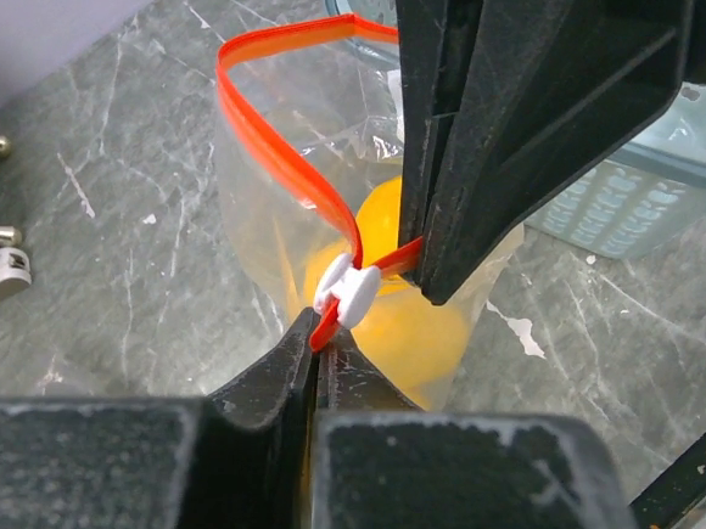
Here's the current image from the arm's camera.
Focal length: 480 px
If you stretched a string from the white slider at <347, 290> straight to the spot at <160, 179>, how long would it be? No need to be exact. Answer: roughly 42 centimetres
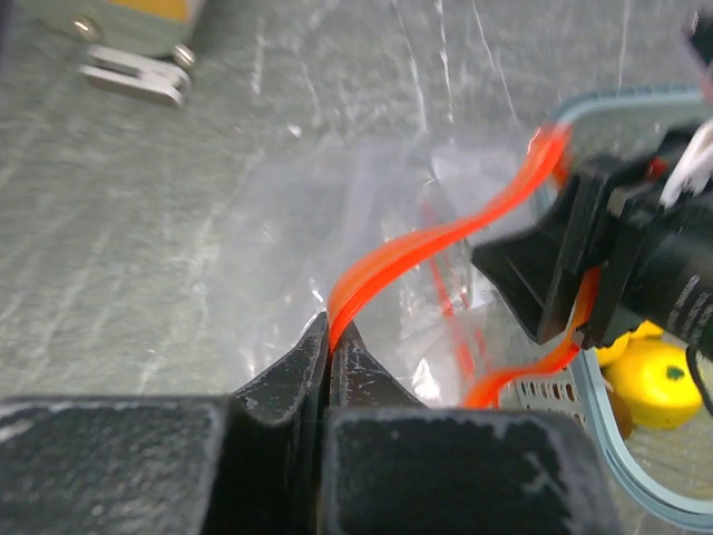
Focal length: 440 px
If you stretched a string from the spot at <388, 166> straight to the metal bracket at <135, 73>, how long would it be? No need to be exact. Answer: roughly 29 centimetres
